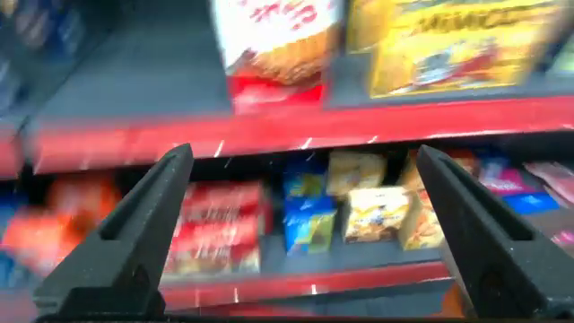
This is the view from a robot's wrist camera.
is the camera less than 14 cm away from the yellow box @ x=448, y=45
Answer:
No.
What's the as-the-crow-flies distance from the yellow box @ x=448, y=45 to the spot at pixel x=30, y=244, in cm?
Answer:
~72 cm.
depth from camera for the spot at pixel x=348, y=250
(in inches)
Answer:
~27 in.
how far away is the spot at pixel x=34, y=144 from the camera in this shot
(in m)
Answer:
~0.33 m.
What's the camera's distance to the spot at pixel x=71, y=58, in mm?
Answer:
~455 mm.
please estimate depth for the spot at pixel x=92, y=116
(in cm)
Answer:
~34 cm.
